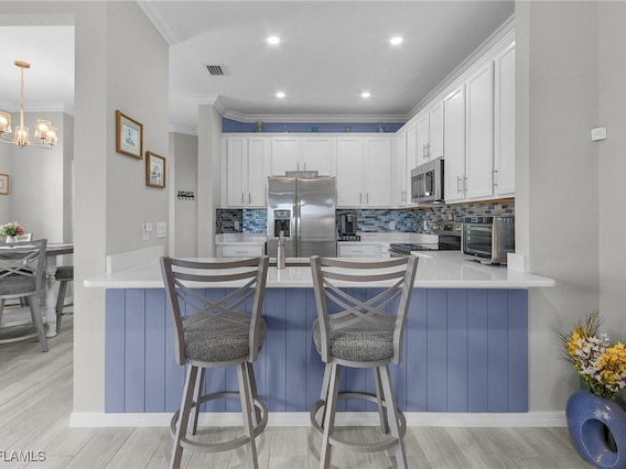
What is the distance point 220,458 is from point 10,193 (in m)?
5.50

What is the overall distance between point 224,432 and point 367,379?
88 centimetres

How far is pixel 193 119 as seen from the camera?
5.70m

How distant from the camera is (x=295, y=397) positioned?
2173mm

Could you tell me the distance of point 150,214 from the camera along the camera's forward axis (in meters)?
2.81

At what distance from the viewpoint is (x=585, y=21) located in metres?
2.10

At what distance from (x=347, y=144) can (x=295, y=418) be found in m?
3.88

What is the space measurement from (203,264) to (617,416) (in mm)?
2024

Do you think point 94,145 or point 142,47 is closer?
point 94,145

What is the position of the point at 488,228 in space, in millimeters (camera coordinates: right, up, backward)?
(1196, 42, -2463)

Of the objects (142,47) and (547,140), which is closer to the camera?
(547,140)

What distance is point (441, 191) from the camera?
3.39 m

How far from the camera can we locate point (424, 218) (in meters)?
4.93

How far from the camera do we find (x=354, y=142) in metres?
5.18

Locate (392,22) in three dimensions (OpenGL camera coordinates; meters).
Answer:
(0.63, 1.67, -2.88)

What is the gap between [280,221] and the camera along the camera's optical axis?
185 inches

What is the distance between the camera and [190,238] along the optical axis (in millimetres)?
6430

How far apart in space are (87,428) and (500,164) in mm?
3044

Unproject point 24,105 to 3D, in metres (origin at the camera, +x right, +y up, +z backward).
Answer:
(-4.03, 1.81, -5.24)

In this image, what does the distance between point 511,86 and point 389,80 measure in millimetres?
1911

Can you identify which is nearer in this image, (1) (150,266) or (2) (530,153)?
(2) (530,153)
